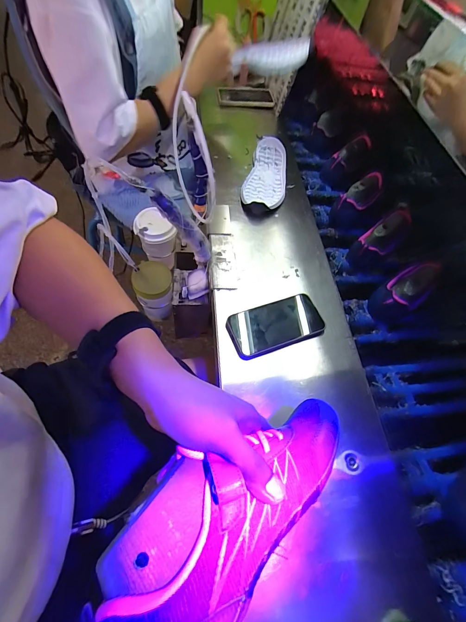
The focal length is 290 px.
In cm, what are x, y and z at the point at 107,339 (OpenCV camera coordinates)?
(-10.9, 2.4, 24.9)

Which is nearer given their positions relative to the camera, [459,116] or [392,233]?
[392,233]

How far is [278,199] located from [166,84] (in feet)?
1.034

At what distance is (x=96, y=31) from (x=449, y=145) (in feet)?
2.820

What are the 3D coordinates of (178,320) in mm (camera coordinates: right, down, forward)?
(-127, 22, 674)

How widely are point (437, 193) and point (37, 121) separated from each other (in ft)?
3.850

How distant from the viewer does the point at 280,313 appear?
500 mm

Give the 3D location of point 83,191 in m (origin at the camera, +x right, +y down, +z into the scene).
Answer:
(-0.420, -0.335, 0.811)

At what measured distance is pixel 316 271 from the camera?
1.934 feet

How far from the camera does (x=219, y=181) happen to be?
72.9 cm

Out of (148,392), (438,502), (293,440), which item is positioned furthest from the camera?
(438,502)

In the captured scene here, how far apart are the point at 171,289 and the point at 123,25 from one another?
18.48 inches

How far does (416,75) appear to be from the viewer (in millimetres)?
688

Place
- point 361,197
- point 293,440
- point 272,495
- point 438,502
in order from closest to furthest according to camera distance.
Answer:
1. point 272,495
2. point 293,440
3. point 438,502
4. point 361,197

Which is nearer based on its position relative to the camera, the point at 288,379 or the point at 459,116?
the point at 288,379

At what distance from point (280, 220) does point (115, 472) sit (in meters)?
0.568

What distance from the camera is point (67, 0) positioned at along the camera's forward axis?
1.368 ft

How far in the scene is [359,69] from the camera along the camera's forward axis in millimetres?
1279

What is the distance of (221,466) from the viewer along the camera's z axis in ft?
0.680

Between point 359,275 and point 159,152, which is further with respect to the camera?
point 159,152

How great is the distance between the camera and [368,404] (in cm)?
46.0

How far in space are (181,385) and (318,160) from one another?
0.889 meters

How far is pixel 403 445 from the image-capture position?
478 millimetres
